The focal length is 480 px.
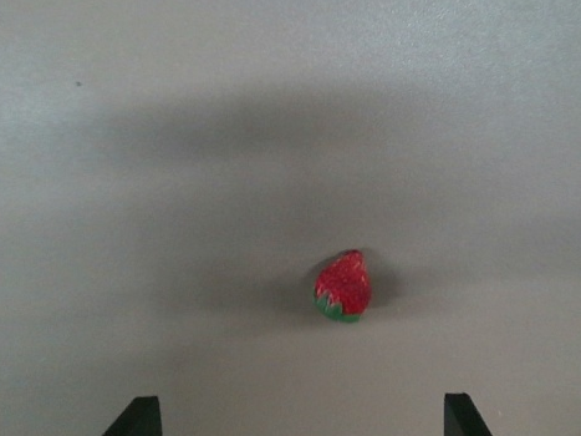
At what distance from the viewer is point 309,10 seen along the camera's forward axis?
0.232 m

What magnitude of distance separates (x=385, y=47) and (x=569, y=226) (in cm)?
13.4

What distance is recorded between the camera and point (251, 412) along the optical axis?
0.305 metres

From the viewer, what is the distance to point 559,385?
0.881 ft

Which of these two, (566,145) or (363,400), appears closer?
(566,145)

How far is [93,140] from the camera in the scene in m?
0.268

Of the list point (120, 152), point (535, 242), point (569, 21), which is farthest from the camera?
point (120, 152)

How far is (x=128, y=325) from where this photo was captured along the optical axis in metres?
0.299

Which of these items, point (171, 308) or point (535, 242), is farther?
point (171, 308)

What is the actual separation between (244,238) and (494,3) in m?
0.173

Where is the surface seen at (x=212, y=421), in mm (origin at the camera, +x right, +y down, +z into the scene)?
(-50, 131, 311)

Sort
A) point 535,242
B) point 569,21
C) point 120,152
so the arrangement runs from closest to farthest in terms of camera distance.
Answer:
point 569,21 → point 535,242 → point 120,152

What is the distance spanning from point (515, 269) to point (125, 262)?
0.221 metres

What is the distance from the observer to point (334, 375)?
0.289 meters

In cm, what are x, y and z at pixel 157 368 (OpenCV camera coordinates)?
(-8.2, 9.3, 30.5)

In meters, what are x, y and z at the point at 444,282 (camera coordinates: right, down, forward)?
(0.086, 0.036, 0.262)

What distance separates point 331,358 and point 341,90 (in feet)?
0.507

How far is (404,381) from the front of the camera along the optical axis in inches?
11.15

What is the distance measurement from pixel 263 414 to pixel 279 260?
10.5 centimetres

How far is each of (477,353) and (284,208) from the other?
140 mm

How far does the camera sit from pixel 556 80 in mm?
222

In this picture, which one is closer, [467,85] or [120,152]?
[467,85]

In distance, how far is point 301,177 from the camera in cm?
25.7
